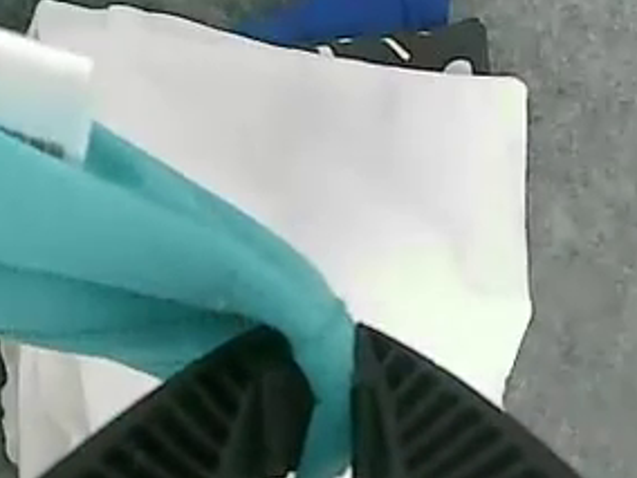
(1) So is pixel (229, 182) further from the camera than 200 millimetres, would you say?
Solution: yes
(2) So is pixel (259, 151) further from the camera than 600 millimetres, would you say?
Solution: no
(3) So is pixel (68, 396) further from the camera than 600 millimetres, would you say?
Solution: no
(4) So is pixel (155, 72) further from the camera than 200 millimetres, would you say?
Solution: yes
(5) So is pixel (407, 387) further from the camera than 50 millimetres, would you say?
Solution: yes
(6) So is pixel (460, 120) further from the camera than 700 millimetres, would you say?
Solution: no
